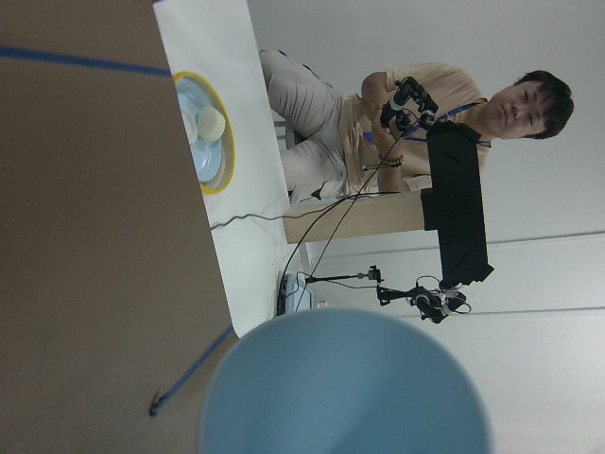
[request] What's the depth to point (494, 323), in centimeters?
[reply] 252.0 cm.
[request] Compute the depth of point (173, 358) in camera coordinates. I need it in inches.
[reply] 21.6 in.
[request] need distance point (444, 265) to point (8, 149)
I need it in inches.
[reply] 41.7 in.
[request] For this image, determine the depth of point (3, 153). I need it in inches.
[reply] 14.3 in.
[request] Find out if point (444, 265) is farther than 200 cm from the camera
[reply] Nope.
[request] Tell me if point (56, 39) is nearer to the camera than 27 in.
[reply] Yep.
